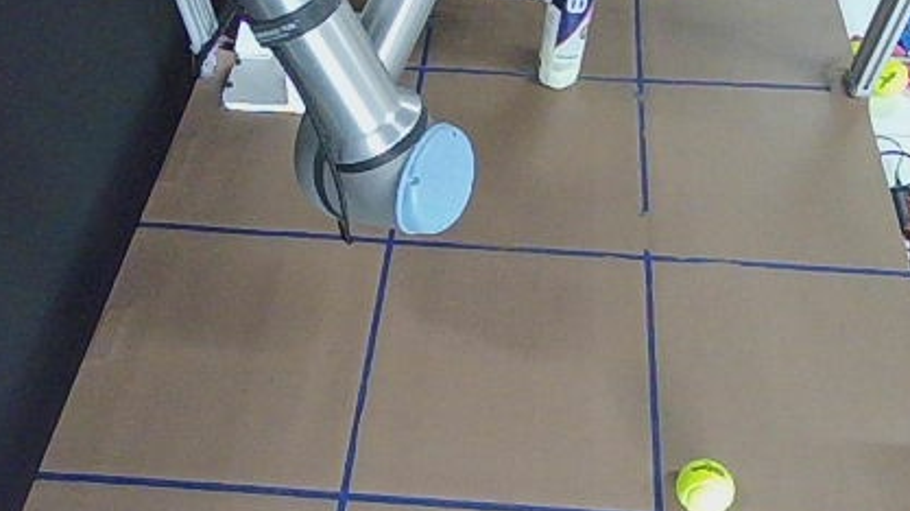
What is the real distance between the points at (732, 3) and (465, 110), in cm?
60.5
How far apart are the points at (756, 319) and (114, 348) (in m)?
0.925
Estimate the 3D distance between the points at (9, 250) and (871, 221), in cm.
126.9
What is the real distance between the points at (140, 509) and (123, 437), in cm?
10.6
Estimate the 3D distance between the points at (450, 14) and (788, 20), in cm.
65.9
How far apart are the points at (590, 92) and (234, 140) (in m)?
0.630
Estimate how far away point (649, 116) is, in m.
1.415
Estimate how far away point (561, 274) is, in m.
1.221
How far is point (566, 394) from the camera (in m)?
1.105
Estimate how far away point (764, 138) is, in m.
1.392
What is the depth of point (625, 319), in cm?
118.0
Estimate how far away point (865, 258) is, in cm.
123.9
